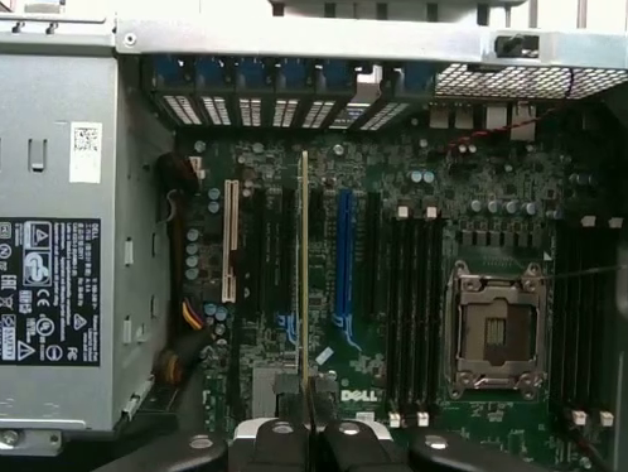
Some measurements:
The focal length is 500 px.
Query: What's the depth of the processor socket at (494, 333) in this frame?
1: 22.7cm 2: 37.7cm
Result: 2
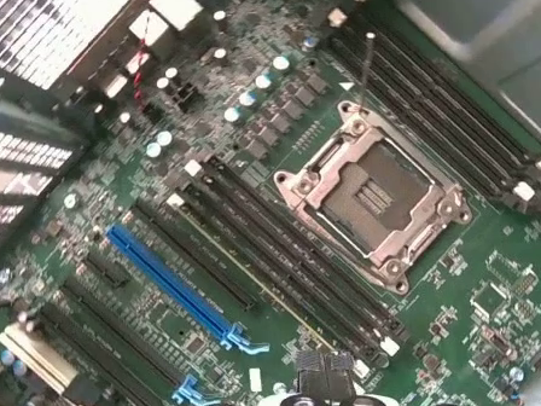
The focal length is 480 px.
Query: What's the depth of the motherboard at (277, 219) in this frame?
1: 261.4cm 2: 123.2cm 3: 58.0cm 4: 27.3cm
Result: 4
